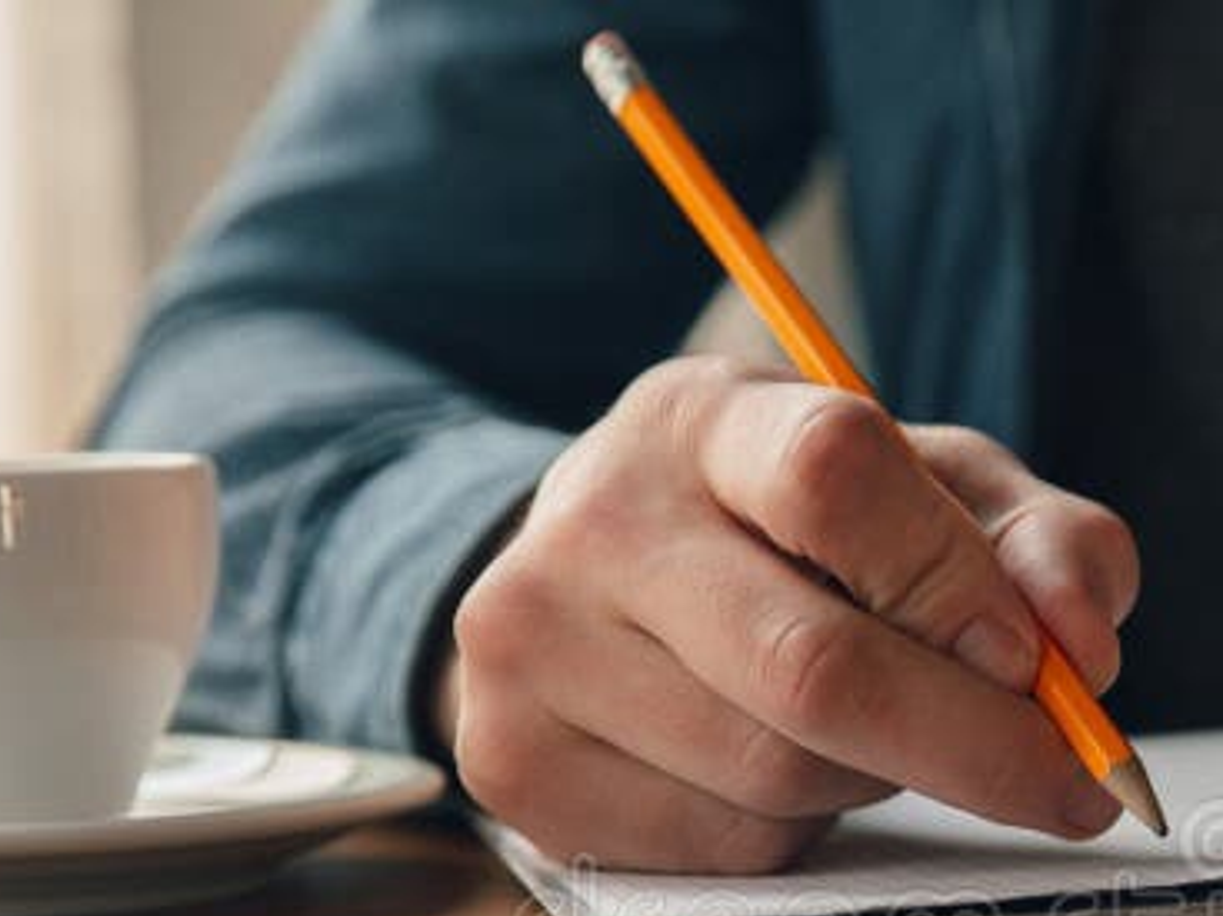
The physical width of the pencil at (834, 371) comes out to 8 mm.
The notebook at (1028, 891) and the pencil at (834, 371) sit about 119 mm from each other.
